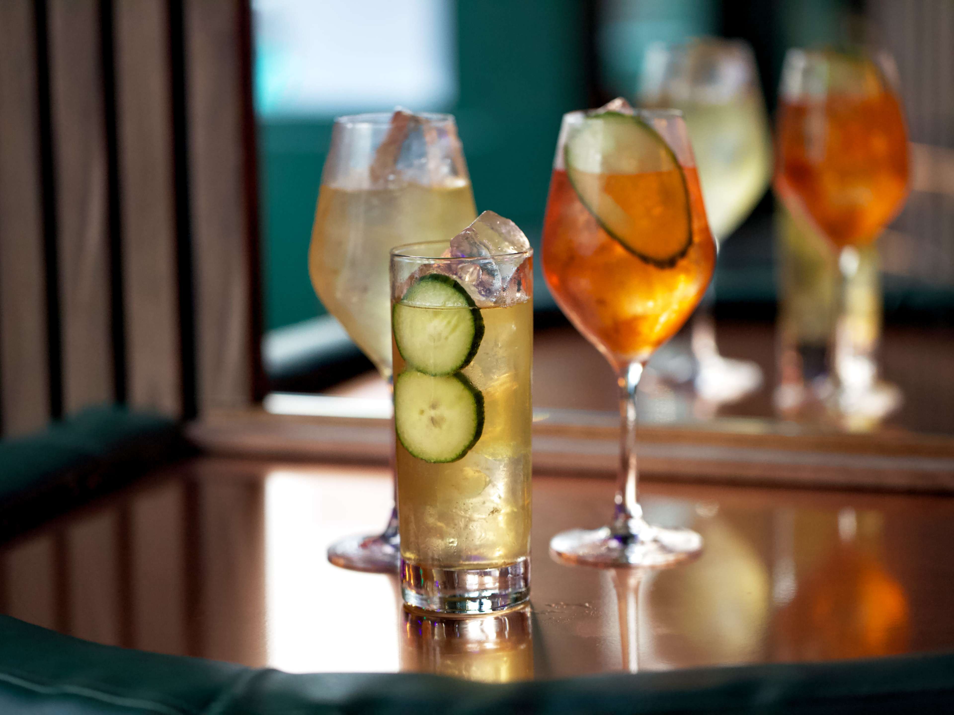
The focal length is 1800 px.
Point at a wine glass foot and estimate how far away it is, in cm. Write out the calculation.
Pixel: (626, 546)
Edges: (549, 546), (700, 544)
Span in pixels = √((700 - 549)² + (546 - 544)²) = 151 px
Real span ≈ 7.3 cm
Depth = focal length · real span / span in pixels = 1800 · 7.3 / 151 = 87.0 cm
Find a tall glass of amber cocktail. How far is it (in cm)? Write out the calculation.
Pixel: (627, 282)
Edges: (619, 99), (627, 564)
Span in pixels = √((627 - 619)² + (564 - 99)²) = 465 px
Real span ≈ 22.0 cm
Depth = focal length · real span / span in pixels = 1800 · 22.0 / 465 = 85.2 cm
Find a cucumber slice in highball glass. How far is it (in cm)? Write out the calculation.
Pixel: (437, 325)
Edges: (428, 274), (445, 374)
Span in pixels = √((445 - 428)² + (374 - 274)²) = 101 px
Real span ≈ 4.3 cm
Depth = focal length · real span / span in pixels = 1800 · 4.3 / 101 = 76.6 cm
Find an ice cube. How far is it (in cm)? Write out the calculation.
Pixel: (489, 247)
Edges: (484, 298), (493, 212)
Span in pixels = √((493 - 484)² + (298 - 212)²) = 86 px
Real span ≈ 3.8 cm
Depth = focal length · real span / span in pixels = 1800 · 3.8 / 86 = 79.5 cm
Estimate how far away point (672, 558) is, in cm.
85.7
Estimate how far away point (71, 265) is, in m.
1.12
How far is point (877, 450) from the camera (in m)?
0.99
